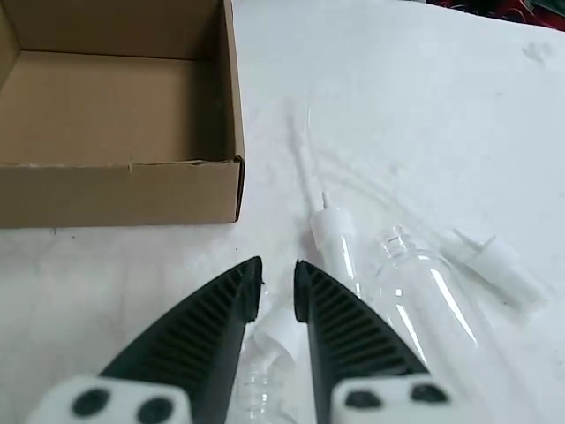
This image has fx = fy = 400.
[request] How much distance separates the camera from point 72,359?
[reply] 0.17 m
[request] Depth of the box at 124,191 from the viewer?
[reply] 0.18 m
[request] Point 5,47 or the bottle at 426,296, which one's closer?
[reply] the bottle at 426,296
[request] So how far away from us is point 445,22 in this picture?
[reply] 0.39 m
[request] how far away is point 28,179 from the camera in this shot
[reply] 0.17 m
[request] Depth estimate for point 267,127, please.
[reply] 0.27 m
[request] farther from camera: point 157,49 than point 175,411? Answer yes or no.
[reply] yes
